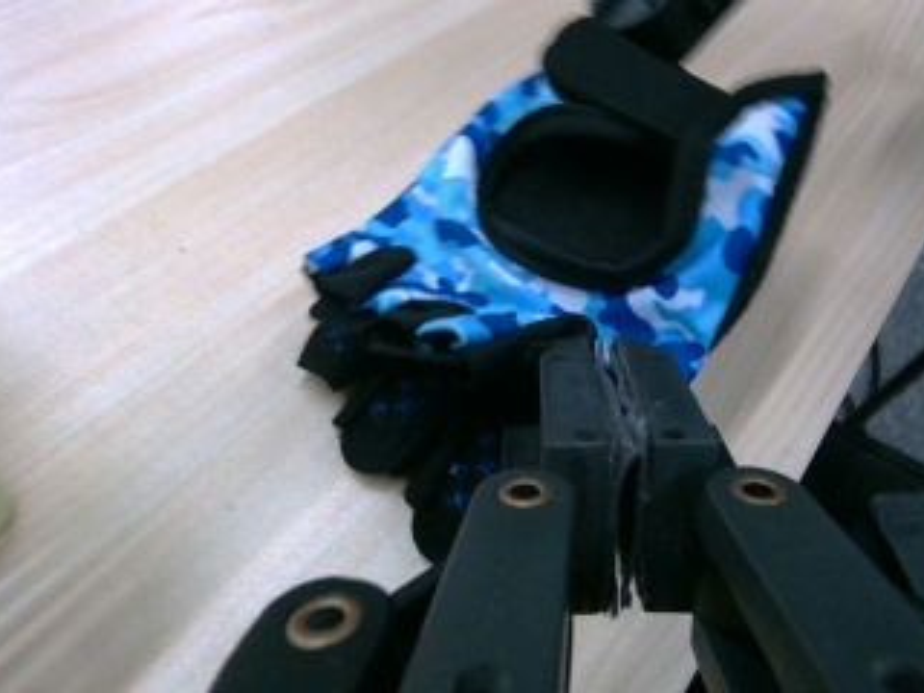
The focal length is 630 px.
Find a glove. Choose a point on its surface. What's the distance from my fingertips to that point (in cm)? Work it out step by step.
Where the fingertips would meet: pixel (605, 388), depth: about 11.4 cm
Glove: pixel (584, 223), depth: about 14.3 cm
Ahead = object depth - fingertip depth = 14.3 - 11.4 = 2.9 cm
Right of the fingertips: about -0.2 cm
Down from the fingertips: about -3.6 cm
Straight-line distance = sqrt(ahead^2 + right^2 + down^2) = sqrt(2.9^2 + (-0.2)^2 + (-3.6)^2) = 4.6 cm
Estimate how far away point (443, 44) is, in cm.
24.0
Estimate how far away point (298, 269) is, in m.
0.172
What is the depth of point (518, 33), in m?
0.250
